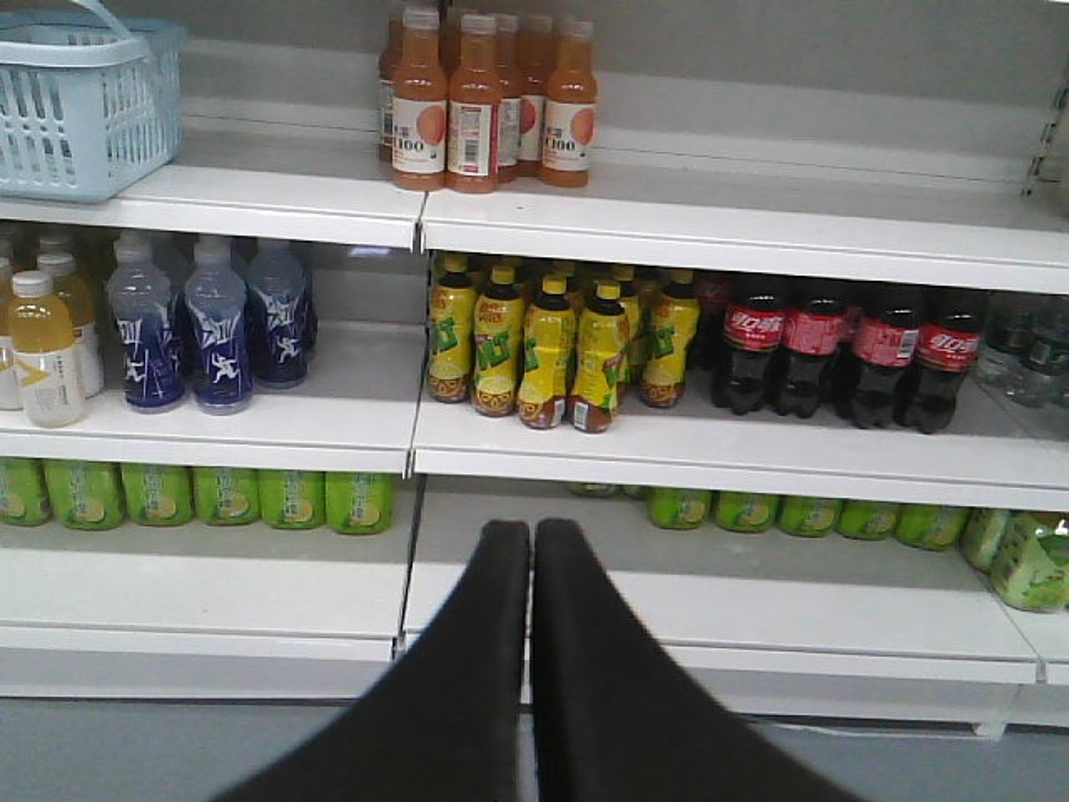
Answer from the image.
Can you tell whether the yellow label at x=498, y=318 is broader than 2 cm? -> yes
camera to the coke at x=755, y=313 distance pls
Give it in centimeters. Leave out the unit. -> 111.7
Could you tell me how far apart the pale blue slotted plastic basket at x=91, y=92 and the coke at x=755, y=313 really are? Give it in centimeters. Leave out the unit. -> 81.1
distance camera the pale blue slotted plastic basket at x=91, y=92
Give it in centimeters. Leave out the unit. -> 79.5
Estimate the distance between the camera and the yellow label at x=498, y=318. Give it in centimeters. Leave out the unit. -> 105.3
